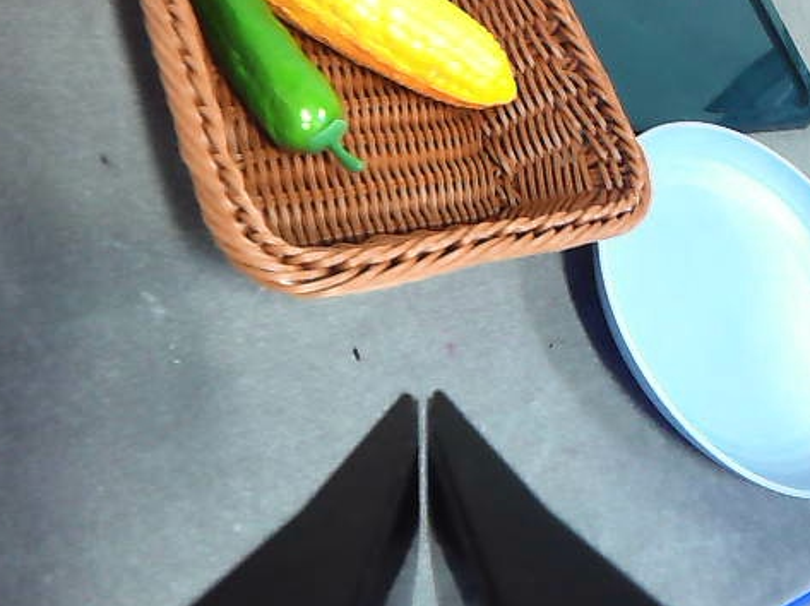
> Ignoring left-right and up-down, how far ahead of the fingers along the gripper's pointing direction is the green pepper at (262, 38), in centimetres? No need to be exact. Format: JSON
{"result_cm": 21}
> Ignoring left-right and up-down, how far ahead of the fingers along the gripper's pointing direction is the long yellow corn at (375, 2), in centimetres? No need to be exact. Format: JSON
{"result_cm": 24}
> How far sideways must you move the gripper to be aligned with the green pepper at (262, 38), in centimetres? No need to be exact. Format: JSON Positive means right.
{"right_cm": -6}
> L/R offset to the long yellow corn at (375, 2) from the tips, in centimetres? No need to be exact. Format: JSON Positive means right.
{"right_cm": -2}
